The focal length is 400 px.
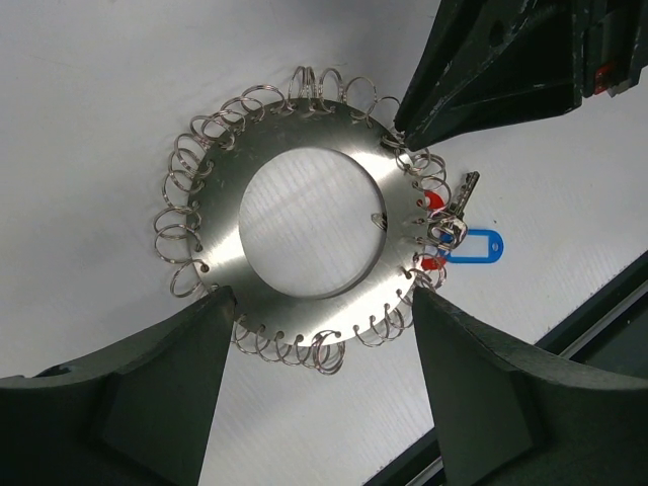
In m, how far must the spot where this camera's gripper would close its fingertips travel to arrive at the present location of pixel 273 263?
0.076

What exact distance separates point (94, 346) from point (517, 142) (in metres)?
0.278

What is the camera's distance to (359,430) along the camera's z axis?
24.3 cm

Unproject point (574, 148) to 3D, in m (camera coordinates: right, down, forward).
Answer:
(0.173, -0.071, 0.274)

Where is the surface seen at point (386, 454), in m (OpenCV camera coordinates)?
(0.038, 0.129, 0.249)

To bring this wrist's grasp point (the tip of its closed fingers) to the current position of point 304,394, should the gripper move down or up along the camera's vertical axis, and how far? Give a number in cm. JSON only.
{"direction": "down", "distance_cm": 6.7}

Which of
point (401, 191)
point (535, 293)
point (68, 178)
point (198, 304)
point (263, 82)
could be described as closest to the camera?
point (198, 304)

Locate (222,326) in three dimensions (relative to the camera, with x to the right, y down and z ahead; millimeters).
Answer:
(-36, 26, 136)

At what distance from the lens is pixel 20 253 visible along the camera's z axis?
0.609 feet

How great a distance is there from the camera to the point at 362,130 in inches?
8.98

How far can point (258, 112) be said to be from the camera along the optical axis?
0.212 meters

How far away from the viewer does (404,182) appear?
0.238 m

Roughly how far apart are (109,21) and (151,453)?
198mm

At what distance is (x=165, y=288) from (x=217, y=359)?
0.090 metres

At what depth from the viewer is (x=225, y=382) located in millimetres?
217

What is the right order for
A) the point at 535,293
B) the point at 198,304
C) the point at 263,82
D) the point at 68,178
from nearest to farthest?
the point at 198,304 < the point at 68,178 < the point at 263,82 < the point at 535,293

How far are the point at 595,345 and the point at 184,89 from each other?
329 millimetres

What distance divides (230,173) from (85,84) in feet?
0.258

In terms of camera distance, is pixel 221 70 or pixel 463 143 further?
pixel 463 143

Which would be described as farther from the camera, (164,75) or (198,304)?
(164,75)

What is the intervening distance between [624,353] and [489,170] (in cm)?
18.5

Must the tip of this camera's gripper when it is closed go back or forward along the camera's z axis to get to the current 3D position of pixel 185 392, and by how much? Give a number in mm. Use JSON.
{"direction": "back", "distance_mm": 47}

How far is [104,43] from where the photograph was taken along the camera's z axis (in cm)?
18.9

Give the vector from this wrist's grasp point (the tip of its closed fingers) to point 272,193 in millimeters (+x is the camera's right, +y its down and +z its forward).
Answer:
(-27, -47, 68)

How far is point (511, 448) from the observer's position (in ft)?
0.237

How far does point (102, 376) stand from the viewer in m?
0.069
